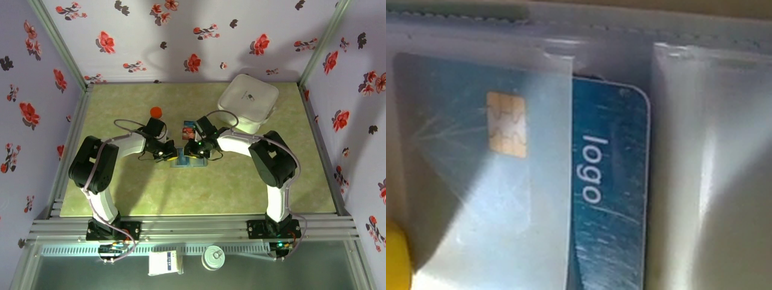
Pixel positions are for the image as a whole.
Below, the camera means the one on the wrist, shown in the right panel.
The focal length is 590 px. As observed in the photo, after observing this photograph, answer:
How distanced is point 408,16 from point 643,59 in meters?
0.052

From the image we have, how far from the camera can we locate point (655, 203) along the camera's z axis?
9.4cm

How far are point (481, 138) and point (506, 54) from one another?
0.67 inches

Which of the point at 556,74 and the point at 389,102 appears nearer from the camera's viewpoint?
the point at 556,74

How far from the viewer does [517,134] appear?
101 mm

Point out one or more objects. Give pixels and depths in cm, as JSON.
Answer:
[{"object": "blue card", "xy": [595, 161], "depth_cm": 9.5}]

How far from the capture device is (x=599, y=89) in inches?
3.58

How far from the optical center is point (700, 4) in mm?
87

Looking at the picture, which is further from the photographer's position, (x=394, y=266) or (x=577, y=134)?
(x=394, y=266)

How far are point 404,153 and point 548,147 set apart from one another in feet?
0.122

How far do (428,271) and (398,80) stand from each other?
4.2 cm

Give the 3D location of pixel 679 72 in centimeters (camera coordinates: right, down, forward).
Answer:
(1.5, -1.1, 8.6)

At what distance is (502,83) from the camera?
3.92 inches

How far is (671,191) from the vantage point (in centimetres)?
9.2

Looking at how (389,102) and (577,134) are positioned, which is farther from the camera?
(389,102)

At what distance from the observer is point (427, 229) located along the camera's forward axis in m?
0.122

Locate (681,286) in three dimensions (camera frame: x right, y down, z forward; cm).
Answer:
(1.7, 2.3, 9.8)

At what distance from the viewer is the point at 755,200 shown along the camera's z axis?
0.088 meters
